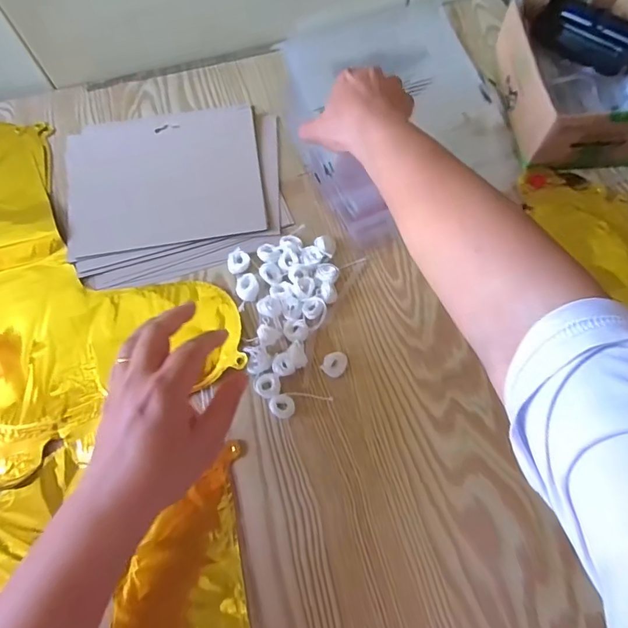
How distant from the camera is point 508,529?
32.9 centimetres

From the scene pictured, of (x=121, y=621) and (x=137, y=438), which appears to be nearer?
(x=137, y=438)

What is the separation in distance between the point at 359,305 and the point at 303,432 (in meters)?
0.13

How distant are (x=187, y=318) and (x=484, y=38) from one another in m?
0.52

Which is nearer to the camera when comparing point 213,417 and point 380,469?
point 213,417

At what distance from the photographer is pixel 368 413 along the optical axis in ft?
1.21

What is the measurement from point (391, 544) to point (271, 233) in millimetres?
297

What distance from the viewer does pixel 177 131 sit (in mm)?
497

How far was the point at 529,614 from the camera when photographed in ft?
1.01

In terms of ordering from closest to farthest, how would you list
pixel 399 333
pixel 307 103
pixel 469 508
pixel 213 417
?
pixel 213 417
pixel 469 508
pixel 399 333
pixel 307 103

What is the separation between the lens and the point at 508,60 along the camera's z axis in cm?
47.9

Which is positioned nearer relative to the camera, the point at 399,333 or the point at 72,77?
the point at 399,333

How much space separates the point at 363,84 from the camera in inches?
15.44

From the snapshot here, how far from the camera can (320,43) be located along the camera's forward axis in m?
0.55

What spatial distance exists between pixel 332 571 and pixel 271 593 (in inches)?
1.87

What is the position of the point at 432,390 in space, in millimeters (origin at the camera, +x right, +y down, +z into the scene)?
(102, 65, 374)

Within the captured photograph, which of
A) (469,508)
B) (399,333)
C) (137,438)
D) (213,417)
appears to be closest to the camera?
(137,438)

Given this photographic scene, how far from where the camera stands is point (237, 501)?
34.5 cm

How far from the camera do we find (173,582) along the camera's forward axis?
1.149 feet

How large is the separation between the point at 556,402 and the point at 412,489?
168mm

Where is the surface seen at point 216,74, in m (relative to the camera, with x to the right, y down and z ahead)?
(-0.122, -0.300, 0.544)

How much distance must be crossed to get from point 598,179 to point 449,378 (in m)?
0.28

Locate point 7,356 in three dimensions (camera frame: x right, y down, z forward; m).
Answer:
(-0.278, 0.038, 0.394)
